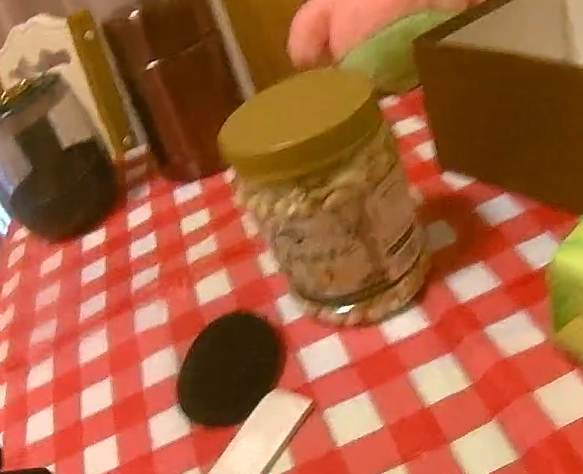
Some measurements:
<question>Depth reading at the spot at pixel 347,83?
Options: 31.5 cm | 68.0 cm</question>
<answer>31.5 cm</answer>
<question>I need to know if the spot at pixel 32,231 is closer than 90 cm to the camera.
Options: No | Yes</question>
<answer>Yes</answer>
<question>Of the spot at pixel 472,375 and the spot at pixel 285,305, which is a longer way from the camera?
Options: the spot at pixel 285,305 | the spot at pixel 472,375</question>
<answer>the spot at pixel 285,305</answer>
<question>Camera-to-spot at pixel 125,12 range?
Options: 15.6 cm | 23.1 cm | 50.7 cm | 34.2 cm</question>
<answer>50.7 cm</answer>
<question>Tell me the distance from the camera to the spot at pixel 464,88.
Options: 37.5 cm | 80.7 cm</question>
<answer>37.5 cm</answer>
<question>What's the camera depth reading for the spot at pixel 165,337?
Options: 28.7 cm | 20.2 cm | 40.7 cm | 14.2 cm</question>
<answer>40.7 cm</answer>
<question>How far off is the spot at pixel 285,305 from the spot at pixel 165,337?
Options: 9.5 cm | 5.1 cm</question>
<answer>9.5 cm</answer>
